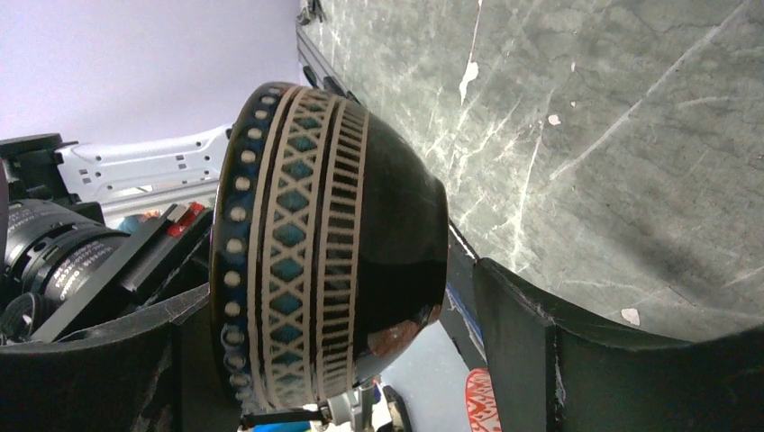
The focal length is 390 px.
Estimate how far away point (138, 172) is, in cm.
45.1
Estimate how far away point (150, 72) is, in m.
0.654
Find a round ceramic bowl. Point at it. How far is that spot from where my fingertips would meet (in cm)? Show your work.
Where the fingertips would meet: at (373, 263), depth ≈ 14.9 cm
Round ceramic bowl: at (330, 252), depth ≈ 9.9 cm
Ahead = object depth − fingertip depth = 9.9 − 14.9 = -5.0 cm
Right of the fingertips ≈ -0.9 cm
Down from the fingertips ≈ -0.9 cm
Distance = √(ahead² + right² + down²) = √((-5.0)² + (-0.9)² + (-0.9)²) = 5.2 cm
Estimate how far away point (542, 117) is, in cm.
21.5
